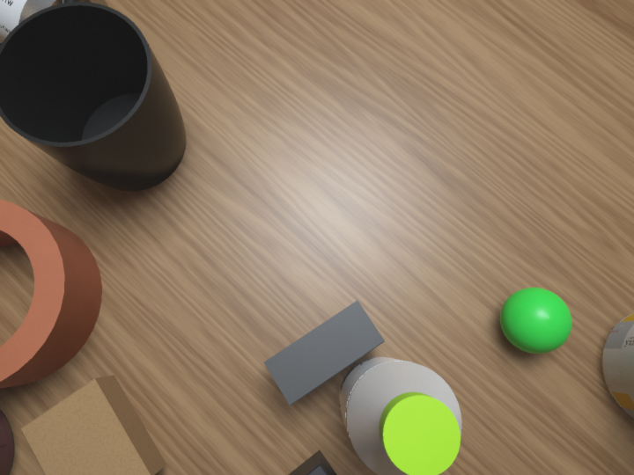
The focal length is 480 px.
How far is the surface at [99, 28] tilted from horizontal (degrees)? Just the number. 89
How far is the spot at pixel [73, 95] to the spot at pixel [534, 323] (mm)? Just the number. 319
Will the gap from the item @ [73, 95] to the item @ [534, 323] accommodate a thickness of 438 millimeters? No
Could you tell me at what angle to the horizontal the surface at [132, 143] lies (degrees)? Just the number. 89
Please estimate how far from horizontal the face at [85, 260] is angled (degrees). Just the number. 90
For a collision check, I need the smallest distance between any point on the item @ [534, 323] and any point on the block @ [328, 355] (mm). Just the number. 76
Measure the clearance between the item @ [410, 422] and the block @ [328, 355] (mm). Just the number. 5
